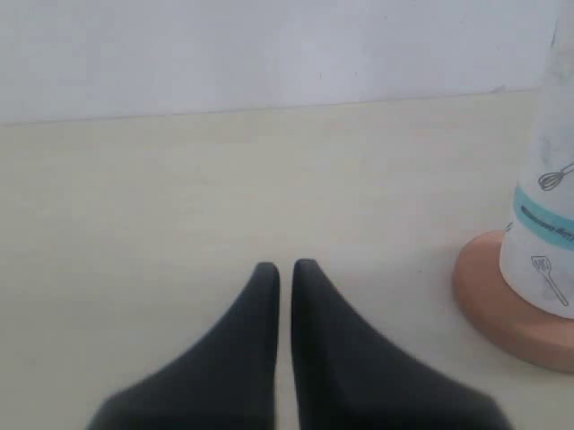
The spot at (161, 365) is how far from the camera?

29.7 centimeters

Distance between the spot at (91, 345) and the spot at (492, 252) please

30.4 centimeters

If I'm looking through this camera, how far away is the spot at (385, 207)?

43.1 centimeters

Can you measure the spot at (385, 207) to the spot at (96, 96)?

44.1 centimeters

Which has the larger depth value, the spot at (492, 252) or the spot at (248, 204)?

the spot at (248, 204)

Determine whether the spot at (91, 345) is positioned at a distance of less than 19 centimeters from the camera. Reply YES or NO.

NO

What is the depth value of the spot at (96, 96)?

62.8 centimeters

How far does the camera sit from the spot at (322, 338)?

7.7 centimeters

